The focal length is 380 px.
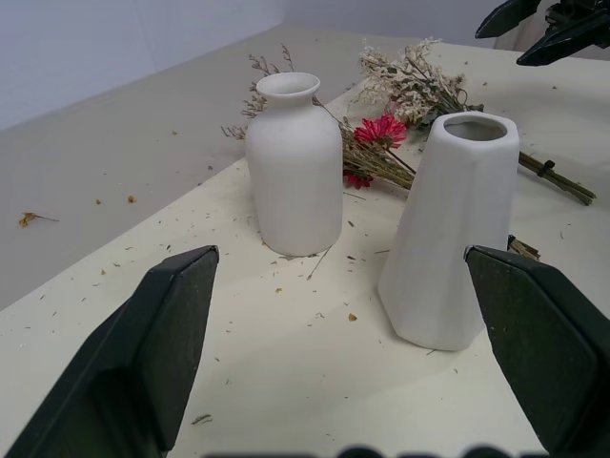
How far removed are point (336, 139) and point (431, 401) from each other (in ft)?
0.600

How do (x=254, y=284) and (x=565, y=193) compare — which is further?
(x=565, y=193)

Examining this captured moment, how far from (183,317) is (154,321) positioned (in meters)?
0.012

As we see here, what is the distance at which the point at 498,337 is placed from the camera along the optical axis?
3.48 inches

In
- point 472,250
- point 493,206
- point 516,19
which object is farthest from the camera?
point 516,19

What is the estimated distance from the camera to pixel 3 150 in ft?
1.655

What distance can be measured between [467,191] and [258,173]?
14.9 cm

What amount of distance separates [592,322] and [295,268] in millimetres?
249

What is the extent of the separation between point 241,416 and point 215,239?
0.161 metres

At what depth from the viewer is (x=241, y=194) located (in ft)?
1.271

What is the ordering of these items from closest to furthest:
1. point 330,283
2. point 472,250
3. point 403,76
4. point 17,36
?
point 472,250 → point 330,283 → point 403,76 → point 17,36

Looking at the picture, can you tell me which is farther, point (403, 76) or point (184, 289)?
point (403, 76)

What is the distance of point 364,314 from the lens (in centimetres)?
26.8

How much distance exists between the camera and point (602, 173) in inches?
14.98

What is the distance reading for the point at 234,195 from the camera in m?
0.388

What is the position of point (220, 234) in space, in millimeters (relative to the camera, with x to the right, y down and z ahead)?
(-77, 1, 343)

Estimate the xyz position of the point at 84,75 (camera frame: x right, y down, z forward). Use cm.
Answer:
(-36.3, -25.9, 60.8)

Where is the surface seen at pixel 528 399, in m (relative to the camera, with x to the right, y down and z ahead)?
(0.046, 0.034, 0.076)

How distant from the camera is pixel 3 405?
236 mm

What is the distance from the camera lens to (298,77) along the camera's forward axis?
272 millimetres

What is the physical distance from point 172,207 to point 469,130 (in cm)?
28.8

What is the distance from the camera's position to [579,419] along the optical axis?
0.062 metres

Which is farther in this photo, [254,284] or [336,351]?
[254,284]
